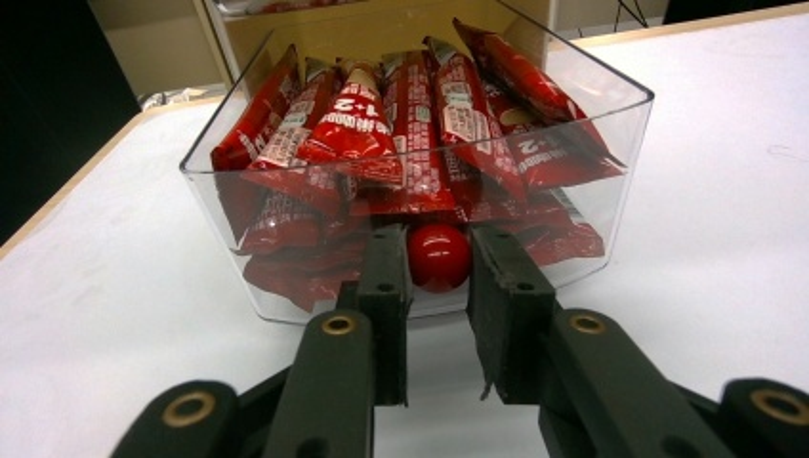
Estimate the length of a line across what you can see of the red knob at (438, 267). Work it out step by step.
Real size ≈ 1.6 cm
Opposite edges: (438, 224), (438, 292)
Size in pixels = 292 - 224 = 68 px
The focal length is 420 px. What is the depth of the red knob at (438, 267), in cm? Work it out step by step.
Depth = focal length × real size / size in pixels = 420 × 1.6 / 68 = 9.9 cm
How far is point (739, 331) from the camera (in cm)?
14.3
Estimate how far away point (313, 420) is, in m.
0.051
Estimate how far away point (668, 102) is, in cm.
28.0
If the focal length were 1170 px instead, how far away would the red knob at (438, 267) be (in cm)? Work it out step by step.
Depth = focal length × real size / size in pixels = 1170 × 1.6 / 68 = 27.5 cm
